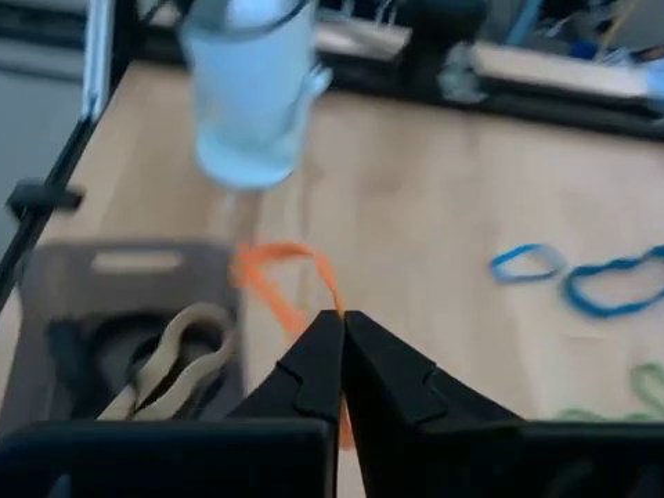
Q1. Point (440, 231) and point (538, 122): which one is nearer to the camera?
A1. point (440, 231)

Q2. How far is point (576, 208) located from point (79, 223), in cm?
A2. 51.2 cm

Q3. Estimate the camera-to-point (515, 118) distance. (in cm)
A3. 60.1 cm

